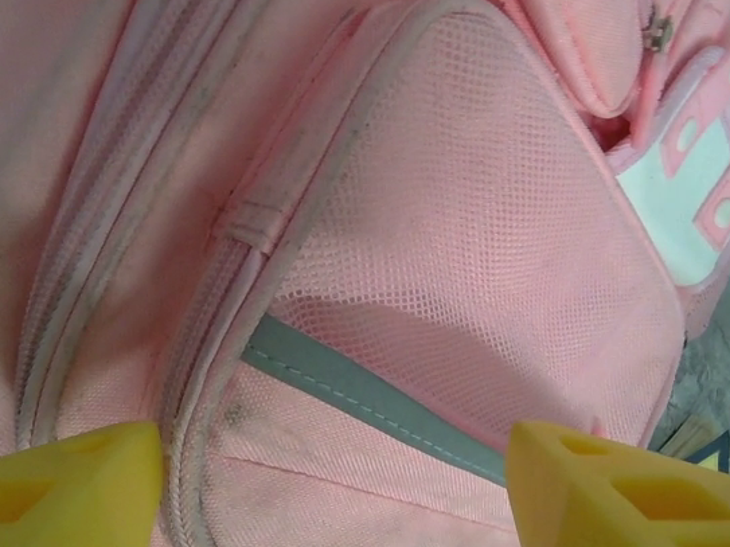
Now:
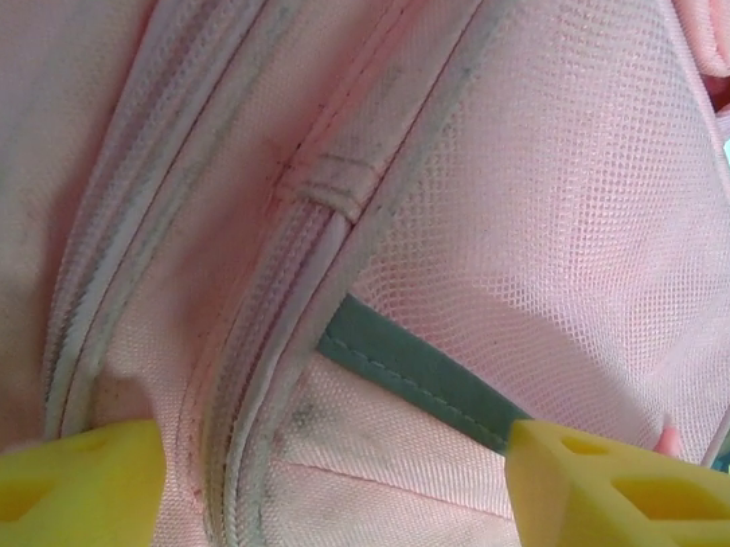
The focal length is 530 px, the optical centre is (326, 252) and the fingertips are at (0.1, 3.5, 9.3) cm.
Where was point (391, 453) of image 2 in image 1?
[313, 447]
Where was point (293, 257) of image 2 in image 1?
[219, 284]
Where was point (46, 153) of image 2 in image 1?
[12, 206]
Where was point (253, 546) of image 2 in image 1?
[195, 528]
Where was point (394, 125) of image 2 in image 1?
[298, 176]
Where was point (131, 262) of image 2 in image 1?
[88, 294]
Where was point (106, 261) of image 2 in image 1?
[67, 293]
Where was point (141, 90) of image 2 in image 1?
[91, 155]
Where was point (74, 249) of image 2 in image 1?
[40, 284]
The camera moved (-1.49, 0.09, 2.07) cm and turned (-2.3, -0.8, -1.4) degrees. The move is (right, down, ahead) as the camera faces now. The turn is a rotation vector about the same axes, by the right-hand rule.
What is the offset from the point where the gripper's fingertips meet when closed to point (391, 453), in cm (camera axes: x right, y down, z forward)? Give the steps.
In image 1: (313, 447)
Lens distortion: small
Without the rotation = (313, 447) rotated by (2.3, 0.8, 1.4) degrees = (316, 423)
Parallax in x = 316 − 391 = -75 px
Pixels from centre = 316 − 326 = -10 px
Depth = (focal length × move right − pixels from centre × move ahead) / parallax = (530 × (-1.49) − (-10) × 2.07) / (-75) = (-789.7 − (-20.7)) / (-75) = -769 / (-75) = 10.3 cm
Right of the camera = (x − centre x) × depth / focal length = (391 − 326) × 10.3 / 530 = 1.3 cm
Down from the camera = (y − centre y) × depth / focal length = (453 − 252) × 10.3 / 530 = 3.9 cm
From the fingertips = (right, down, depth) − fingertips = (1.3, 3.9, 10.3) − (0.1, 3.5, 9.3) = (1.2, 0.4, 1.0) cm
Would the fingertips close on that exact spot? maybe
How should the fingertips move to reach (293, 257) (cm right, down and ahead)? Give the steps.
In image 1: (219, 284)
Lens distortion: small
Without the rotation = (219, 284) rotated by (2.3, 0.8, 1.4) degrees = (226, 260)
Parallax in x = 226 − 293 = -67 px
Pixels from centre = 226 − 326 = -100 px
Depth = (focal length × move right − pixels from centre × move ahead) / parallax = (530 × (-1.49) − (-100) × 2.07) / (-67) = (-789.7 − (-207)) / (-67) = -582.7 / (-67) = 8.7 cm
Right of the camera = (x − centre x) × depth / focal length = (293 − 326) × 8.7 / 530 = -0.5 cm
Down from the camera = (y − centre y) × depth / focal length = (257 − 252) × 8.7 / 530 = 0.1 cm
From the fingertips = (right, down, depth) − fingertips = (-0.5, 0.1, 8.7) − (0.1, 3.5, 9.3) = (-0.6, -3.4, -0.6) cm
Would the fingertips close on that exact spot? no
